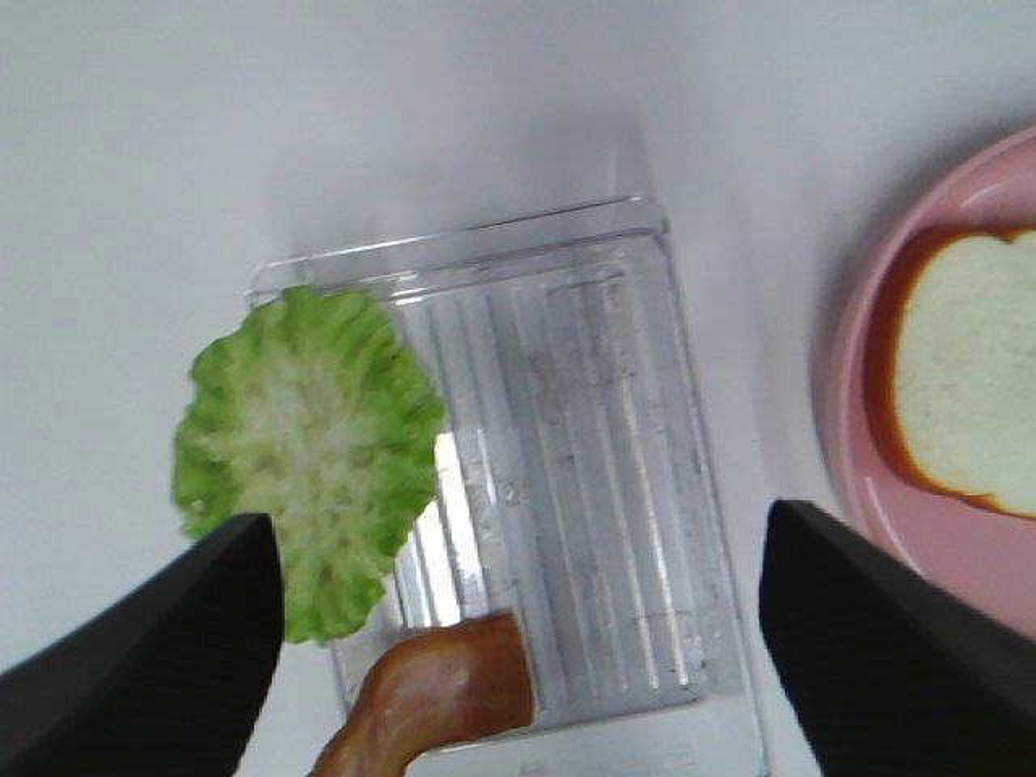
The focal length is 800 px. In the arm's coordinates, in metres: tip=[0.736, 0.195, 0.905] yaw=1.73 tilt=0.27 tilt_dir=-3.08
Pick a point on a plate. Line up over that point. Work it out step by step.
Plate: pixel (976, 551)
Spot straight below the gripper: (492, 395)
Error right in the image ≈ 0.180 m
Error up in the image ≈ -0.054 m
Image right, in the arm's axes = (cos(yaw), sin(yaw)) = (cos(1.73), sin(1.73)) = (-0.159, 0.987)
Image up, in the arm's axes = (-sin(yaw), cos(yaw)) = (-0.987, -0.159)
Move = error right × image right + error up × image up = 0.180 × (-0.159, 0.987) + (-0.054) × (-0.987, -0.159) = (0.025, 0.186) m
New position = tip + move = (0.736, 0.195) + (0.025, 0.186) = (0.761, 0.381) m
Length of the move = √(0.025² + 0.186²) = 0.188 m
Lined up already (within 0.02 m)? 0.188 ≥ 0.02, so no
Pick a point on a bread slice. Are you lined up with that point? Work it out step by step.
Bread slice: pixel (951, 340)
Spot straight below the gripper: (492, 395)
Error right in the image ≈ 0.155 m
Error up in the image ≈ 0.025 m
Image right, in the arm's axes = (cos(yaw), sin(yaw)) = (cos(1.73), sin(1.73)) = (-0.159, 0.987)
Image up, in the arm's axes = (-sin(yaw), cos(yaw)) = (-0.987, -0.159)
Move = error right × image right + error up × image up = 0.155 × (-0.159, 0.987) + 0.025 × (-0.987, -0.159) = (-0.049, 0.149) m
New position = tip + move = (0.736, 0.195) + (-0.049, 0.149) = (0.687, 0.344) m
Length of the move = √((-0.049)² + 0.149²) = 0.157 m
Lined up (within 0.02 m)? 0.157 ≥ 0.02, so no
